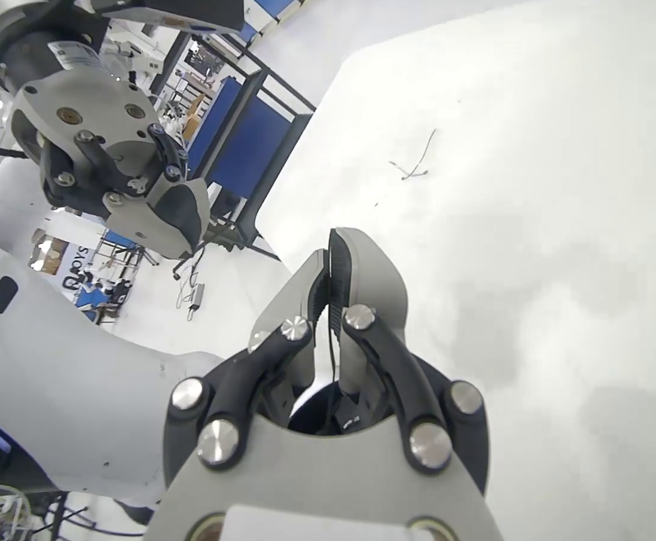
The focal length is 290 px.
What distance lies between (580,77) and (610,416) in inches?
13.99

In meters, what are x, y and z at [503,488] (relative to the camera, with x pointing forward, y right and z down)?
(0.252, 0.151, 0.187)

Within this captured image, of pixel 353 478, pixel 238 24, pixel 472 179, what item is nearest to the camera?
pixel 353 478

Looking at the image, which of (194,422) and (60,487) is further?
(60,487)

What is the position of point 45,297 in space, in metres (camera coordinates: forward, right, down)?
(0.346, -0.366, 0.037)

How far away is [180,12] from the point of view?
0.355 feet

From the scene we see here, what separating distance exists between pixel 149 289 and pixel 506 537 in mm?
4475

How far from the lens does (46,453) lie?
29.7cm

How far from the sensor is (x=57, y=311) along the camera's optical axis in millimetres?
350

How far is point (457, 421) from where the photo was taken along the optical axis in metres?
0.069

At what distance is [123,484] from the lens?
14.90 inches

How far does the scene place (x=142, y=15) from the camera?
107mm

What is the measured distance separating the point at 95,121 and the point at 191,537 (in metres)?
0.192

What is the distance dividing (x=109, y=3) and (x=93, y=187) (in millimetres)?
86

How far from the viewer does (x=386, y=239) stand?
1.464 ft

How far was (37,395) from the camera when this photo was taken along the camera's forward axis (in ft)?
0.955

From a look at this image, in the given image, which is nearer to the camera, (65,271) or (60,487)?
(60,487)

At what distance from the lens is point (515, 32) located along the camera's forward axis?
39.1 centimetres

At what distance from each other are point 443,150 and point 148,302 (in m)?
4.201

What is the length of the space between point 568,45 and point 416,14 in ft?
7.057

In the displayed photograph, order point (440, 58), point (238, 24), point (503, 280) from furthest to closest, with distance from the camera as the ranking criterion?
point (440, 58)
point (503, 280)
point (238, 24)

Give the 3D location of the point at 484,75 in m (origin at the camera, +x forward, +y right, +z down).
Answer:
(0.410, 0.238, -0.293)

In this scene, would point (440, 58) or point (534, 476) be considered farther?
point (440, 58)
